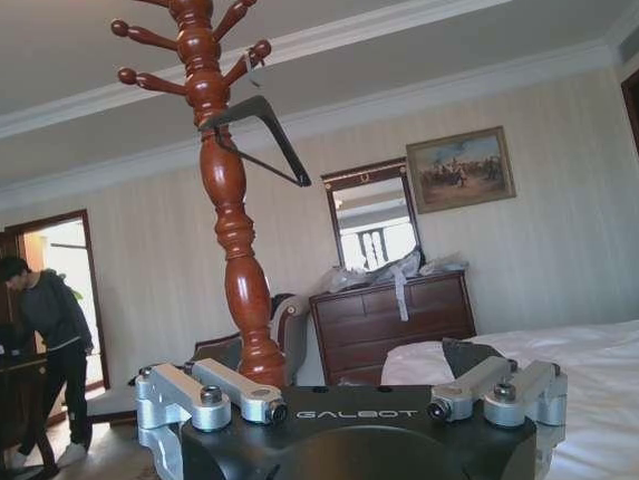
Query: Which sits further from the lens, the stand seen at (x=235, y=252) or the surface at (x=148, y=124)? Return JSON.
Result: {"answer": "surface at (x=148, y=124)"}
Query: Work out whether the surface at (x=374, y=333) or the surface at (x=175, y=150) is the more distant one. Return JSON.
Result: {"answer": "surface at (x=175, y=150)"}
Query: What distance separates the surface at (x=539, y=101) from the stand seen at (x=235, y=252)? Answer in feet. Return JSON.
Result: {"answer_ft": 12}
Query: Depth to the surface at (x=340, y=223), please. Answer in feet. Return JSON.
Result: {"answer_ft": 13}
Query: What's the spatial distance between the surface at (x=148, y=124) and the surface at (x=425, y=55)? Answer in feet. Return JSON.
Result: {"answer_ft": 7}
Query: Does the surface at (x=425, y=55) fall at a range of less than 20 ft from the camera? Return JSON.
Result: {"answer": true}
